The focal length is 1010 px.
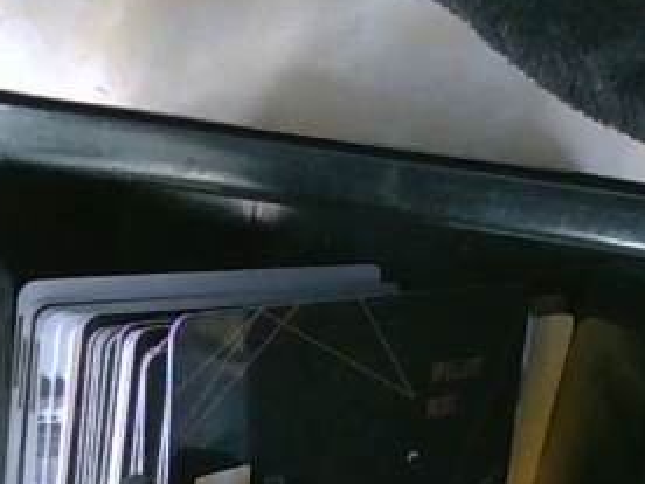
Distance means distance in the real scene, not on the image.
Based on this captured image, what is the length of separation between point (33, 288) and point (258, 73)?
84mm

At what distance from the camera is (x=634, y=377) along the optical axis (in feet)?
0.532

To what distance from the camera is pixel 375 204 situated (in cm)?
14.4

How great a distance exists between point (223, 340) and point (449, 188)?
38 mm

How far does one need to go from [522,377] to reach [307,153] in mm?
69

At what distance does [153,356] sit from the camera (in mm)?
138

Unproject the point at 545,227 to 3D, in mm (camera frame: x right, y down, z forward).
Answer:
(31, -2, 143)

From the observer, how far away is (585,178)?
143 mm

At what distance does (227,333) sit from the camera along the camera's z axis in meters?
0.141

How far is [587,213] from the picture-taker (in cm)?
14.3

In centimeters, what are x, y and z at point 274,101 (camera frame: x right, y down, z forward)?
(-1.1, -2.9, 21.9)

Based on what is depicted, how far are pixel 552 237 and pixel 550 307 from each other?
45 mm

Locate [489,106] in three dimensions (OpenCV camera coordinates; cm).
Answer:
(3.4, -2.7, 21.6)

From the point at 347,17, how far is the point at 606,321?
0.084 m

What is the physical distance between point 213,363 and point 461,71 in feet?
0.332

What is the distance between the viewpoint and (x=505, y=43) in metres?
0.164

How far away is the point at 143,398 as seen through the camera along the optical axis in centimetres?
13.9

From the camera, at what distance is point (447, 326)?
0.170 metres
